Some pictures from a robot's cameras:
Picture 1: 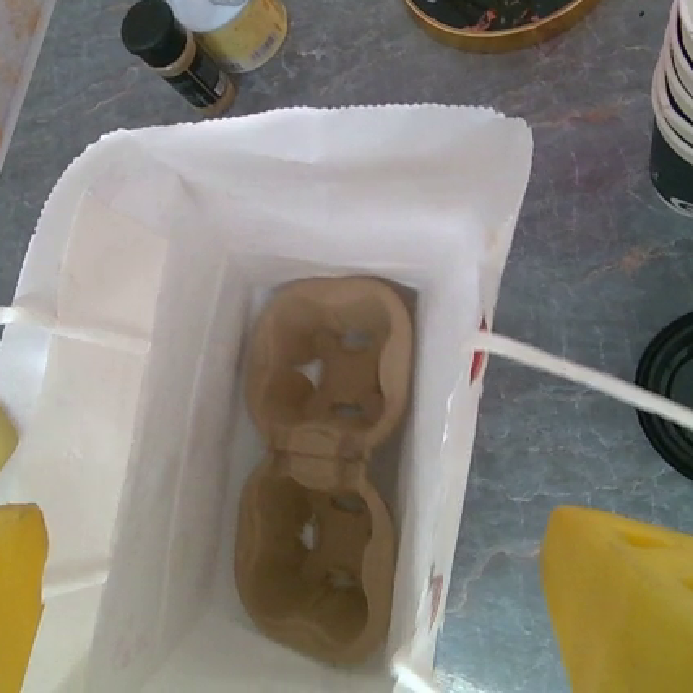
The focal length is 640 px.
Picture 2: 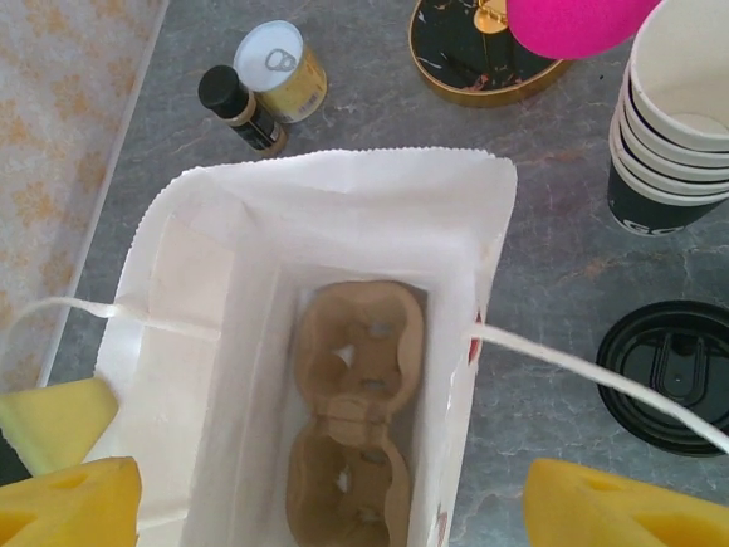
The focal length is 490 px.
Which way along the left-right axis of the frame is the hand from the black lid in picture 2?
Right

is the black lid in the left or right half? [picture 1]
Left

